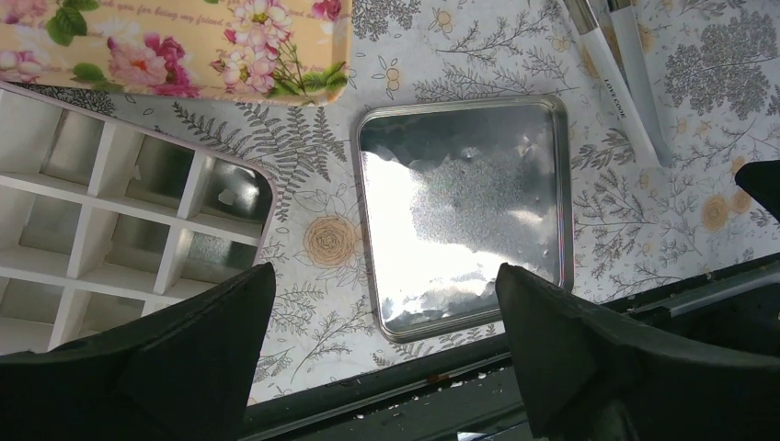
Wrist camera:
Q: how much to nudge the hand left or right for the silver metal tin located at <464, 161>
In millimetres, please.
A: 61 mm right, more or less.
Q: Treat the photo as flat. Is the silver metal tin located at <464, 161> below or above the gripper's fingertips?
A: In the photo, the silver metal tin located at <464, 161> is above the gripper's fingertips.
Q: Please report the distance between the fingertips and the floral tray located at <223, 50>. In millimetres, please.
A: 207 mm from the fingertips.
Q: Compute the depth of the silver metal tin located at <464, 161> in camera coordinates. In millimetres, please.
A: The camera is 324 mm from the silver metal tin located at <464, 161>.
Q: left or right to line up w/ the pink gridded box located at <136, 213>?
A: I'm going with left.
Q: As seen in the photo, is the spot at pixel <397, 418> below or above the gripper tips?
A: In the photo, the spot at pixel <397, 418> is below the gripper tips.
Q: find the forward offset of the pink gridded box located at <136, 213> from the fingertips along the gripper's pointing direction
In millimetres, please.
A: It's 61 mm.
